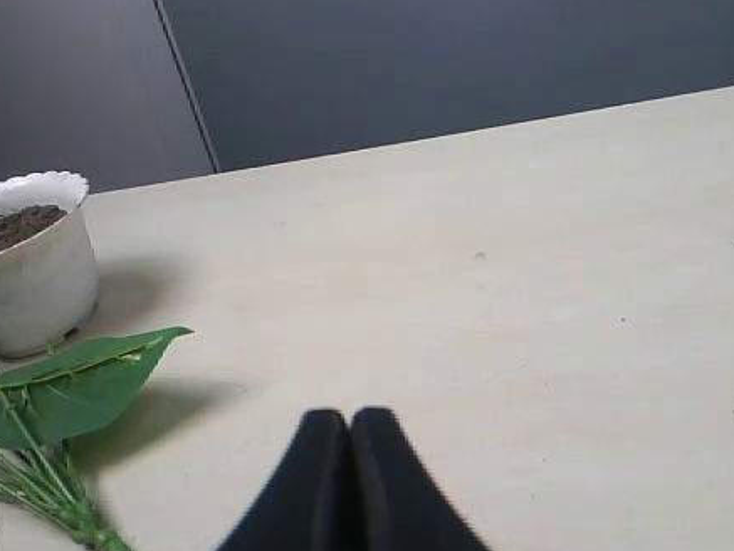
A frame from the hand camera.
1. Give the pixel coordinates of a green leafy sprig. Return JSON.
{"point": [73, 383]}
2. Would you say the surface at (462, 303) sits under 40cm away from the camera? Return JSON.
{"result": false}
